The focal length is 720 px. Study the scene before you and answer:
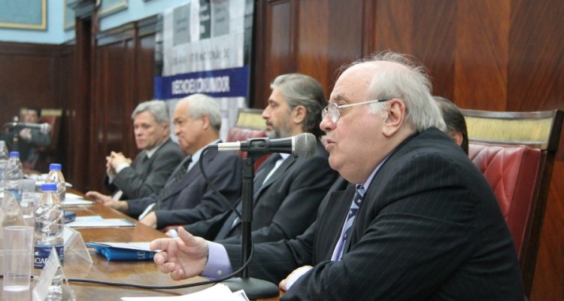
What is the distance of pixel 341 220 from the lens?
194 cm

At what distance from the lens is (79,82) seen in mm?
8625

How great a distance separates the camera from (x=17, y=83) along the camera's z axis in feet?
30.6

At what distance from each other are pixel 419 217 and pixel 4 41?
868 cm

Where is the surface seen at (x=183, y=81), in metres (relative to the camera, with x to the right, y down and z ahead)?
(-0.78, -0.54, 5.70)

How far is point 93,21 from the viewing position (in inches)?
323

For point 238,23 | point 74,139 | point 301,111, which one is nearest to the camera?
point 301,111

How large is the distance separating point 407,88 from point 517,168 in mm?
513

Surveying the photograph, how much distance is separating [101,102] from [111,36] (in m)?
0.89

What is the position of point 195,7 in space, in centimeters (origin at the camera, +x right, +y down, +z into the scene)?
(-65, -108, 545)

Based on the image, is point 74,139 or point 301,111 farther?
point 74,139

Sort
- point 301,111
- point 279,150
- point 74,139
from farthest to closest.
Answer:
point 74,139 → point 301,111 → point 279,150

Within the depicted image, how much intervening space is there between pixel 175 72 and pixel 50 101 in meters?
4.36

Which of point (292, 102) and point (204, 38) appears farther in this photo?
point (204, 38)

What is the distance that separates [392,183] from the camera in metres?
1.55

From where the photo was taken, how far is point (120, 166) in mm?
4551

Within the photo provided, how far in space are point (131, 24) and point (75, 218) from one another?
418 centimetres

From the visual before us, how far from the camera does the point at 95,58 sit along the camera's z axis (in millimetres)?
8234

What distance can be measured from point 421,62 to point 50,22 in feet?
24.1

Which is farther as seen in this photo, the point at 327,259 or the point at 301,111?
the point at 301,111

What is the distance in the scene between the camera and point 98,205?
12.0ft

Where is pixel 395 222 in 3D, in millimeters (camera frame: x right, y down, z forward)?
(237, 149, 1496)

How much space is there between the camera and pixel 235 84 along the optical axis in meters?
4.88
